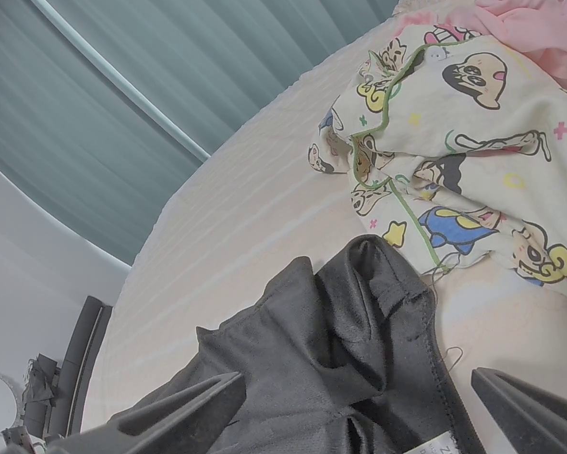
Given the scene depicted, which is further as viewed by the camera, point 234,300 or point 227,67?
point 227,67

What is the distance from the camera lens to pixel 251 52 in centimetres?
121.5

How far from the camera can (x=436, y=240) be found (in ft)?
0.404

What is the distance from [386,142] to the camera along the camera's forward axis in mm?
164

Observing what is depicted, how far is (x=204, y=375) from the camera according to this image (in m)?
0.221

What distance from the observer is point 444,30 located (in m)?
0.138

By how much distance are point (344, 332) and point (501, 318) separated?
0.088 meters

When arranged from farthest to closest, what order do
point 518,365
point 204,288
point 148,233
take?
point 148,233 → point 204,288 → point 518,365

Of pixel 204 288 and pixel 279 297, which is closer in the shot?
pixel 279 297

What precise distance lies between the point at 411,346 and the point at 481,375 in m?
0.050

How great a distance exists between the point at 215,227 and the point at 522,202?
0.475m

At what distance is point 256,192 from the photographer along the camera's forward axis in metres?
0.435

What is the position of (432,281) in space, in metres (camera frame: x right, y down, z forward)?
(0.086, 0.032, 0.126)

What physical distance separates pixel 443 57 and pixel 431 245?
140mm

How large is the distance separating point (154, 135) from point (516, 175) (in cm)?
185.3

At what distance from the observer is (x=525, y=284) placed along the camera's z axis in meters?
0.084

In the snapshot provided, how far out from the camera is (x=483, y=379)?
59 mm

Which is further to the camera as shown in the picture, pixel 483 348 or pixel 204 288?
pixel 204 288

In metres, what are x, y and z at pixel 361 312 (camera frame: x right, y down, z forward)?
(0.044, 0.049, 0.132)

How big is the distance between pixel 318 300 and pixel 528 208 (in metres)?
0.131

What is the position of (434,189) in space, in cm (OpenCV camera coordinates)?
(11.1, -3.1, 16.3)

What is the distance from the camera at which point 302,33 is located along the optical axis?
3.705 feet

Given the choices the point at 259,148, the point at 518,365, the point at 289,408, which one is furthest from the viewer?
the point at 259,148
